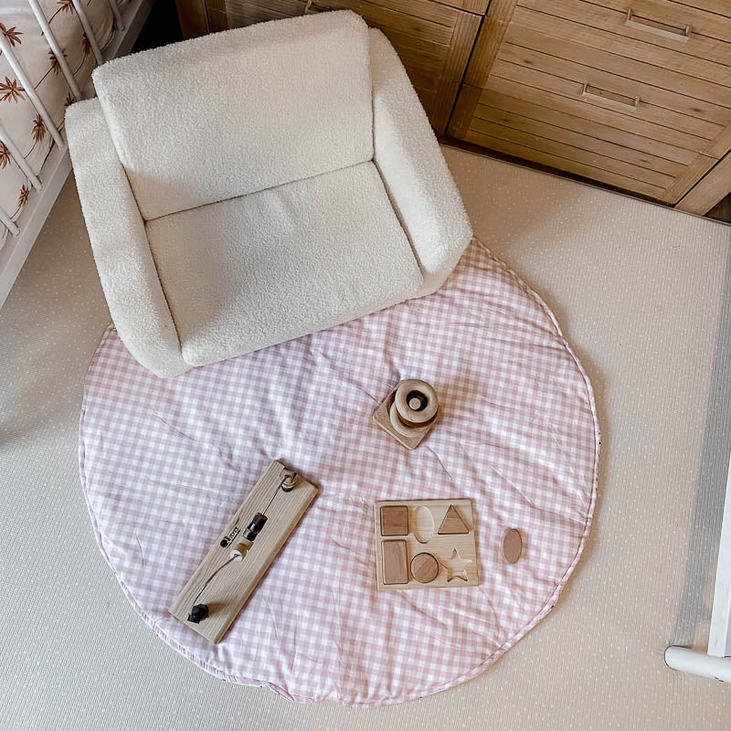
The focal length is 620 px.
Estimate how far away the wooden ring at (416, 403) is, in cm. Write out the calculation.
Edges: (415, 379), (415, 428)
Real size ≈ 10.7 cm
Size in the image = 428 − 379 = 49 px
Distance from the camera = focal length × real size / size in the image = 620 × 10.7 / 49 = 135.4 cm
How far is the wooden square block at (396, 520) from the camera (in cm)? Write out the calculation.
Edges: (394, 505), (394, 536)
Real size ≈ 6.8 cm
Size in the image = 536 − 505 = 31 px
Distance from the camera = focal length × real size / size in the image = 620 × 6.8 / 31 = 136.0 cm
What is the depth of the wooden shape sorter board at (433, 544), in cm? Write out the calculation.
Edges: (374, 544), (476, 544)
Real size ≈ 22.3 cm
Size in the image = 476 − 374 = 102 px
Distance from the camera = focal length × real size / size in the image = 620 × 22.3 / 102 = 135.5 cm
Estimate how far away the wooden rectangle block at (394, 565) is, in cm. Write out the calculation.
Edges: (394, 540), (395, 584)
Real size ≈ 9.7 cm
Size in the image = √((395 − 394)² + (584 − 540)²) = 44 px
Distance from the camera = focal length × real size / size in the image = 620 × 9.7 / 44 = 136.7 cm
